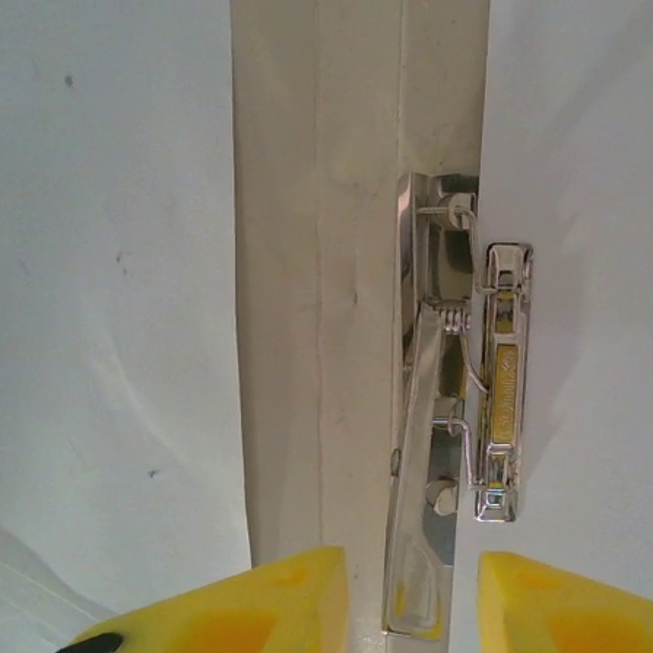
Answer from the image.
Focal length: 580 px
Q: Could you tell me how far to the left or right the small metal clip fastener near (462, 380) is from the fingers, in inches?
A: 0.5 inches to the right.
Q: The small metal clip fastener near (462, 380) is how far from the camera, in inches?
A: 5.6 inches.
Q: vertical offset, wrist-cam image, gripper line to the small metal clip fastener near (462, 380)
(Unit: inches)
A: 0.3 inches up.
